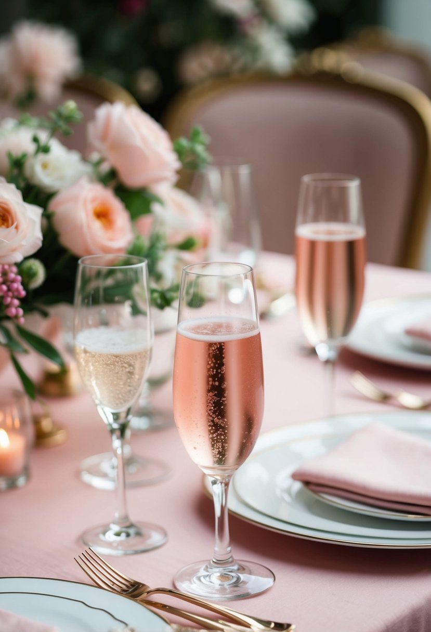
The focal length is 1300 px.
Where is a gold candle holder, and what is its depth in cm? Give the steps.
Pixel: (47, 429)
Opposite edges: (38, 402), (55, 445)
Span in pixels = √((55 − 38)² + (445 − 402)²) = 46 px
Actual span ≈ 3.8 cm
Depth = focal length × actual span / span in pixels = 1300 × 3.8 / 46 = 107.4 cm
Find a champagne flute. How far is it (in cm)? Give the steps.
Pixel: (219, 406)
Opposite edges: (213, 262), (223, 598)
Span in pixels = √((223 − 213)² + (598 − 262)²) = 336 px
Actual span ≈ 21.2 cm
Depth = focal length × actual span / span in pixels = 1300 × 21.2 / 336 = 82.0 cm
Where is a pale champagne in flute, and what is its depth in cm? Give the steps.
Pixel: (114, 373)
Opposite edges: (109, 257), (125, 553)
Span in pixels = √((125 − 109)² + (553 − 257)²) = 296 px
Actual span ≈ 20.4 cm
Depth = focal length × actual span / span in pixels = 1300 × 20.4 / 296 = 89.6 cm
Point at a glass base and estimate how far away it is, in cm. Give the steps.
Pixel: (224, 580)
Opposite edges: (173, 580), (275, 579)
Span in pixels = √((275 − 173)² + (580 − 579)²) = 102 px
Actual span ≈ 6.4 cm
Depth = focal length × actual span / span in pixels = 1300 × 6.4 / 102 = 81.6 cm
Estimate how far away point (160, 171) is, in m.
1.085
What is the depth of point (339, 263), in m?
1.069
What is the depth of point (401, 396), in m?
1.119
